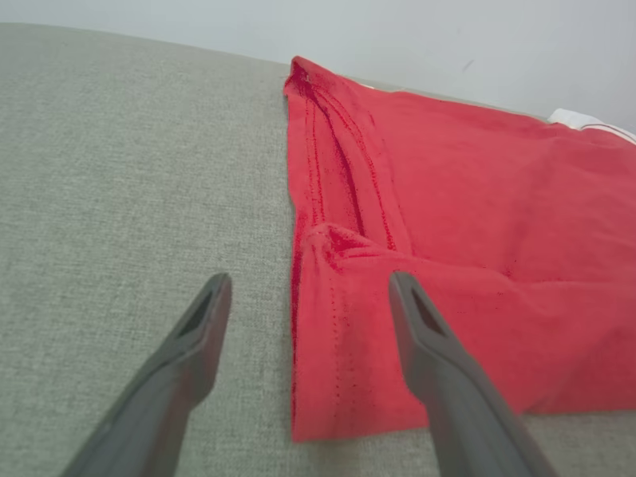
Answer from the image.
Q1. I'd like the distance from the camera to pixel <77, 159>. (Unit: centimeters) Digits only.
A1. 19.4

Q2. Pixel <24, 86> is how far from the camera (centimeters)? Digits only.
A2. 24.4

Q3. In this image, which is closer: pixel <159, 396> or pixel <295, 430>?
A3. pixel <159, 396>

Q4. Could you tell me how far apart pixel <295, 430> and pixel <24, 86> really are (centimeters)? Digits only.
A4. 27.0

